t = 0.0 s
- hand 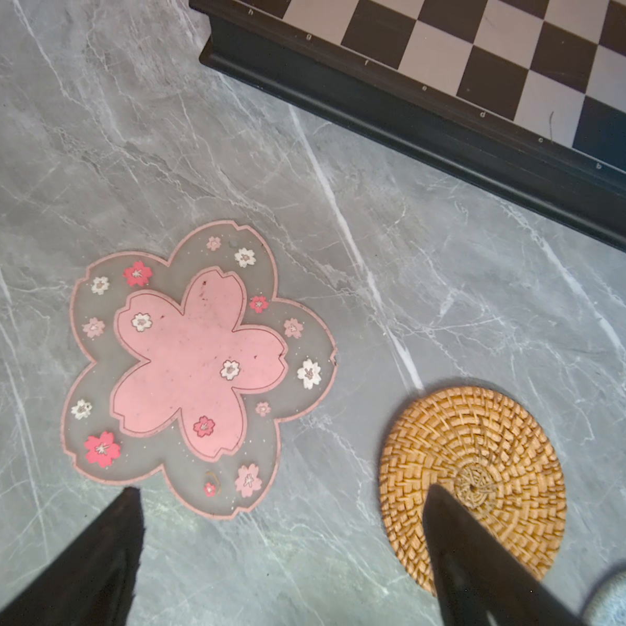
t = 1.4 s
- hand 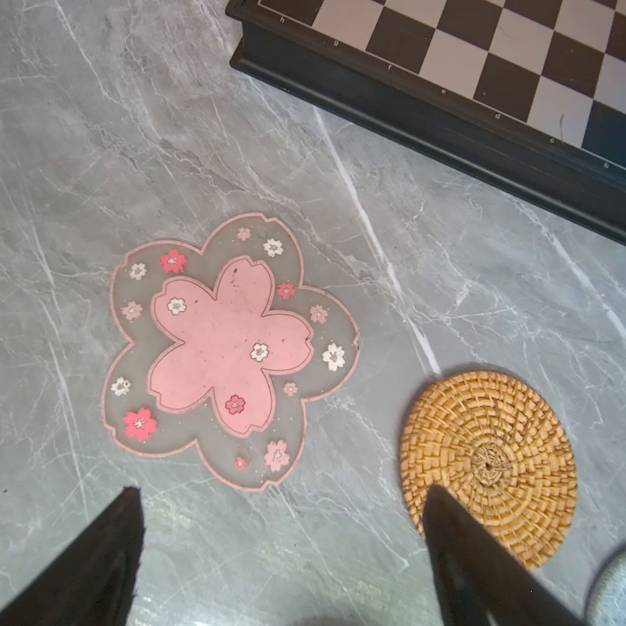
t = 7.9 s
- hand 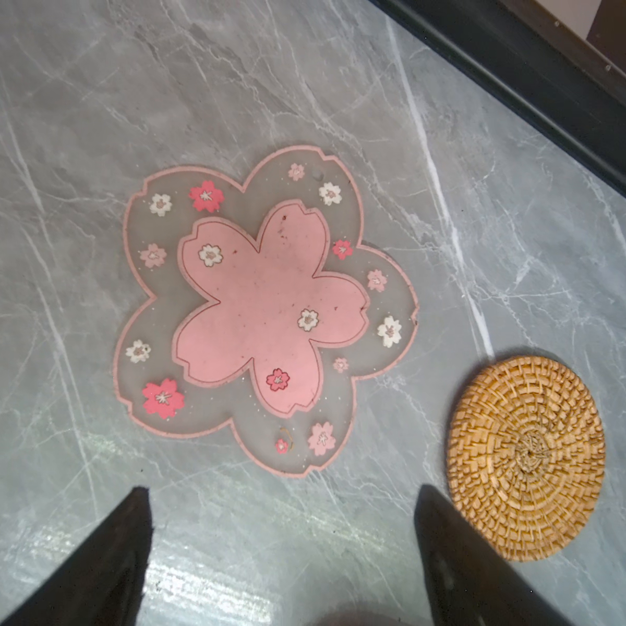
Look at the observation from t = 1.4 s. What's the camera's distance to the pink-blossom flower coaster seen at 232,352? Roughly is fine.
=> 21 cm.
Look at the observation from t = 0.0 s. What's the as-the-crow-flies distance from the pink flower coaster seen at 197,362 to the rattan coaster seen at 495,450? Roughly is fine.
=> Around 18 cm.
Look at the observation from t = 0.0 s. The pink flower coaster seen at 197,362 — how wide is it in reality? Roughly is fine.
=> Looks like 15 cm.
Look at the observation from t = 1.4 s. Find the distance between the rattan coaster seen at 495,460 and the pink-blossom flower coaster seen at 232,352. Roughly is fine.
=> Estimated: 17 cm.
